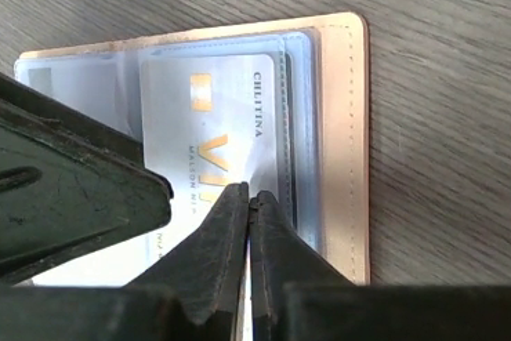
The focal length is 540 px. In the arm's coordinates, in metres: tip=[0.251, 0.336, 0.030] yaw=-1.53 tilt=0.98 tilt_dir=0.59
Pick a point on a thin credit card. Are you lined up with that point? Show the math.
Thin credit card: pixel (207, 105)
Going straight down, the gripper lands at: (277, 193)
Error right in the picture ≈ -0.020 m
Error up in the picture ≈ 0.026 m
Picture right, in the arm's axes = (cos(yaw), sin(yaw)) = (cos(-1.53), sin(-1.53)) = (0.041, -0.999)
Picture up, in the arm's axes = (-sin(yaw), cos(yaw)) = (0.999, 0.041)
Move = error right × picture right + error up × picture up = -0.020 × (0.041, -0.999) + 0.026 × (0.999, 0.041) = (0.025, 0.021) m
New position = tip + move = (0.251, 0.336) + (0.025, 0.021) = (0.276, 0.357) m
Distance to move = √(0.025² + 0.021²) = 0.033 m
Lined up (within 0.02 m)? 0.033 ≥ 0.02, so no
